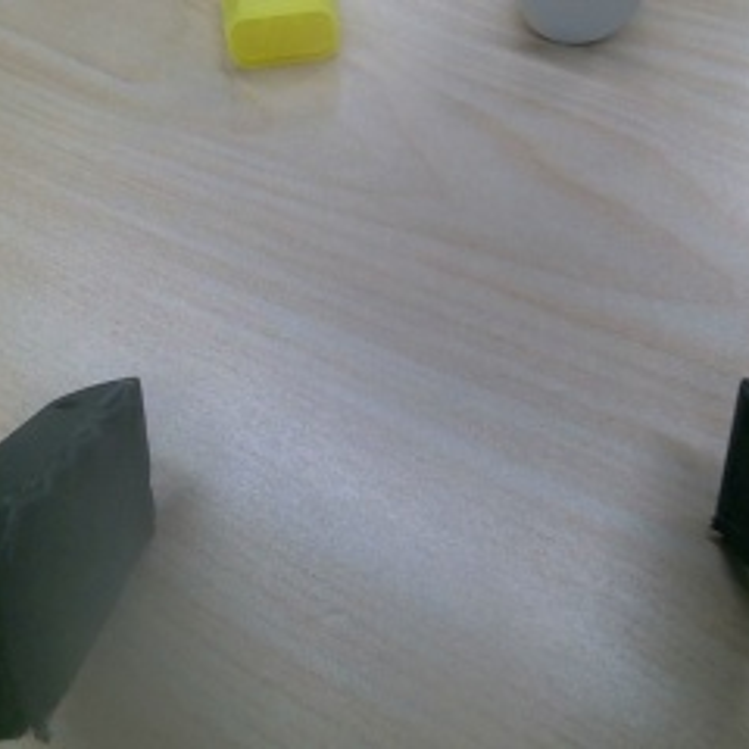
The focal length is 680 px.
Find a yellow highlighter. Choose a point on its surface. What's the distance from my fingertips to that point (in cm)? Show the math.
Where the fingertips would meet: pixel (430, 413), depth ≈ 11.2 cm
Yellow highlighter: pixel (282, 32), depth ≈ 14.1 cm
Ahead = object depth - fingertip depth = 14.1 - 11.2 = 2.9 cm
Right of the fingertips ≈ -2.8 cm
Down from the fingertips ≈ -7.8 cm
Total distance = √(ahead² + right² + down²) = √(2.9² + (-2.8)² + (-7.8)²) = 8.8 cm
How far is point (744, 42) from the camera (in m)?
0.151
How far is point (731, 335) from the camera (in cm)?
11.5
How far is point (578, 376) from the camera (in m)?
0.112
